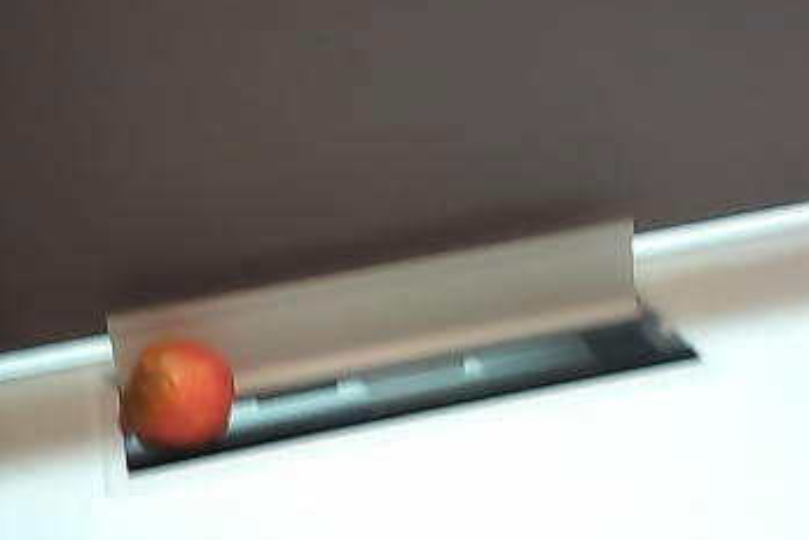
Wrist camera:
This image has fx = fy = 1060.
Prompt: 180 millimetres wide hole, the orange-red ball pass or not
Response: Yes

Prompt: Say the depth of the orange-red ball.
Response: That's 644 millimetres.

